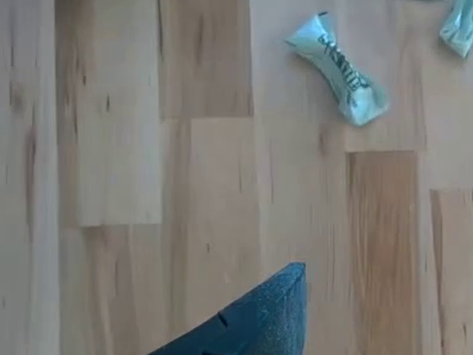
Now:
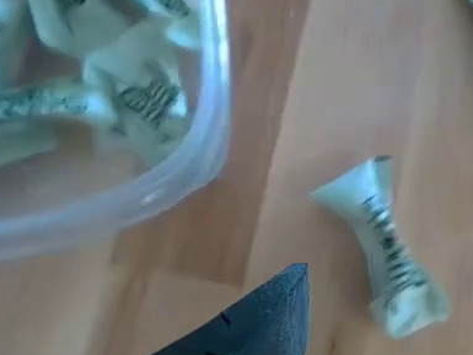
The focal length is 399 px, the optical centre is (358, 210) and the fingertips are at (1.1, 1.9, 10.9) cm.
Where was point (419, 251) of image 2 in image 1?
[361, 65]
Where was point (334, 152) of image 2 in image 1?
[290, 16]
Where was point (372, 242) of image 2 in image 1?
[330, 66]
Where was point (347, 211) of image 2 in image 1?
[309, 47]
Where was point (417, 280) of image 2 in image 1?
[364, 83]
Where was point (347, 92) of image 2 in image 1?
out of view
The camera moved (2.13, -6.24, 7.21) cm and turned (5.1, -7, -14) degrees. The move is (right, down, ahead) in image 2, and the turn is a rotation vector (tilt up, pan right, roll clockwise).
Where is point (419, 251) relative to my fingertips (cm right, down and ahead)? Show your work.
In image 1: (361, 65)
Lens distortion: small
Without the rotation = (361, 65) rotated by (-5.1, 7, 14) degrees = (439, 113)
Shift in y = 113 - 251 = -138 px
Pixels from centre = 113 - 210 = -97 px
Depth = (focal length × move down - pixels from centre × move ahead) / shift = (399 × (-6.24) - (-97) × 7.21) / (-138) = (-2489.76 - (-699.37)) / (-138) = -1790.39 / (-138) = 13.0 cm
Right of the camera = (x - centre x) × depth / focal length = (419 - 358) × 13.0 / 399 = 2.0 cm
Down from the camera = (y - centre y) × depth / focal length = (251 - 210) × 13.0 / 399 = 1.3 cm
From the fingertips = (right, down, depth) - fingertips = (2.0, 1.3, 13.0) - (1.1, 1.9, 10.9) = (0.9, -0.6, 2.1) cm
Would closing now pinch that exact spot? no
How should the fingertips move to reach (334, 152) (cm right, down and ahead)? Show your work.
In image 1: (290, 16)
Lens distortion: small
Without the rotation = (290, 16) rotated by (-5.1, 7, 14) degrees = (383, 55)
Shift in y = 55 - 152 = -97 px
Pixels from centre = 55 - 210 = -155 px
Depth = (focal length × move down - pixels from centre × move ahead) / shift = (399 × (-6.24) - (-155) × 7.21) / (-97) = (-2489.76 - (-1117.55)) / (-97) = -1372.21 / (-97) = 14.1 cm
Right of the camera = (x - centre x) × depth / focal length = (334 - 358) × 14.1 / 399 = -0.8 cm
Down from the camera = (y - centre y) × depth / focal length = (152 - 210) × 14.1 / 399 = -2.0 cm
From the fingertips = (right, down, depth) - fingertips = (-0.8, -2.0, 14.1) - (1.1, 1.9, 10.9) = (-1.9, -3.9, 3.2) cm
Would closing now pinch that exact spot? no
